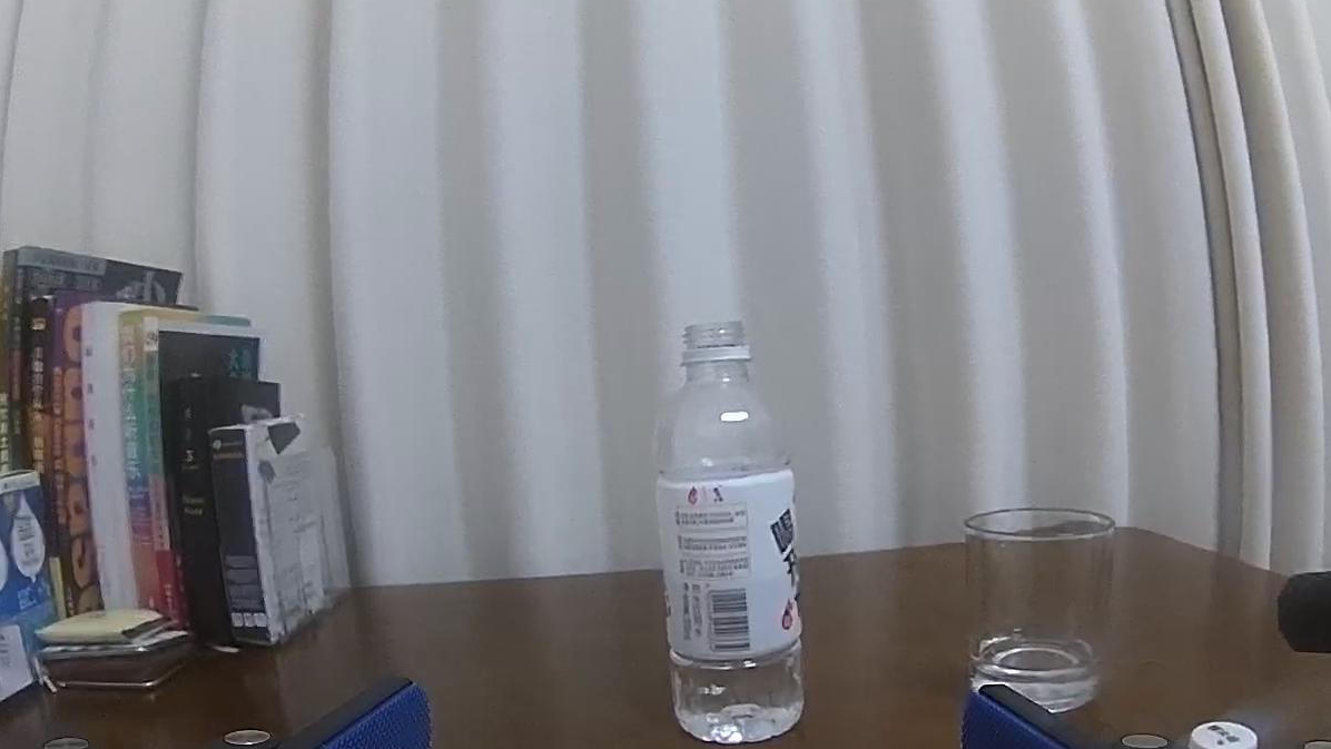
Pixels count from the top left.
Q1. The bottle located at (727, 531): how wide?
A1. 5.5 cm.

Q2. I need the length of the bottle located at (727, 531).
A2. 17.8 cm.

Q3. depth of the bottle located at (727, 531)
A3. 33.2 cm.

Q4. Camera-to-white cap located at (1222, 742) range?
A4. 26.9 cm.

